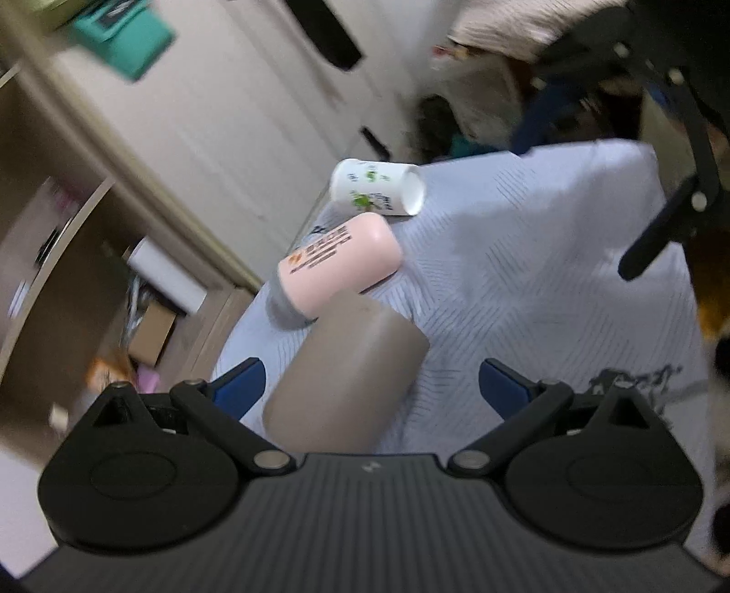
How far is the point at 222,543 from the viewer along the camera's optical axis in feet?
0.112

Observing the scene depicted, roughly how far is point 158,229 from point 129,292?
0.236 meters

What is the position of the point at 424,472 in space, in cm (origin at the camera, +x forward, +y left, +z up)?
(5.4, -1.0, -3.4)

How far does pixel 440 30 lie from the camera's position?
1050 mm

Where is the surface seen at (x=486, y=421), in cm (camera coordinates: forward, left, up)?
(19.3, -7.4, -8.6)

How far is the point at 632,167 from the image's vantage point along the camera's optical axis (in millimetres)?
241

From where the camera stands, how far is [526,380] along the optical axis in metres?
0.112

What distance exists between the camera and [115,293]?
0.641 m

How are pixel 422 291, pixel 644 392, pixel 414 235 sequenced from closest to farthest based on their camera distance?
pixel 644 392
pixel 422 291
pixel 414 235

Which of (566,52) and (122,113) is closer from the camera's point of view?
(566,52)

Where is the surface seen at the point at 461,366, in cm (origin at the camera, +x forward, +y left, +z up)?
(22.4, -6.4, -5.7)

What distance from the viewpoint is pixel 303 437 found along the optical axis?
0.174 meters

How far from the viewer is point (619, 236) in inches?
8.34

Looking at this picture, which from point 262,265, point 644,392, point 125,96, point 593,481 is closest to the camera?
point 593,481

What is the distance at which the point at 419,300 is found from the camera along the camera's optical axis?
275 mm

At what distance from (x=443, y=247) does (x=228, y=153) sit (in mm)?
456

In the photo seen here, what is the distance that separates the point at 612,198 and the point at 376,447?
0.920ft

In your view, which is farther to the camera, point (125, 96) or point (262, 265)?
point (262, 265)

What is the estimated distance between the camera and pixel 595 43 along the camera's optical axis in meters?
0.123

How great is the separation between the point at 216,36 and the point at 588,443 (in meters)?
0.756

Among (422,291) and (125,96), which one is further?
(125,96)

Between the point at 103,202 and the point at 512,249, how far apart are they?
651mm

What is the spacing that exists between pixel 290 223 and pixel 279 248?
0.199ft
